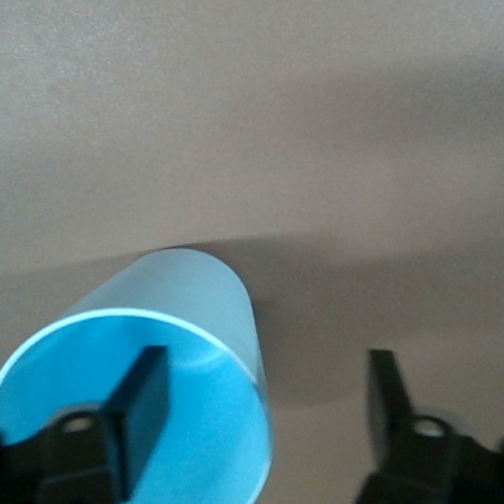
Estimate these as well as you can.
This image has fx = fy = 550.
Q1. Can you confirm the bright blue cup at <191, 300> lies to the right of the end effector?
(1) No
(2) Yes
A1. (1) No

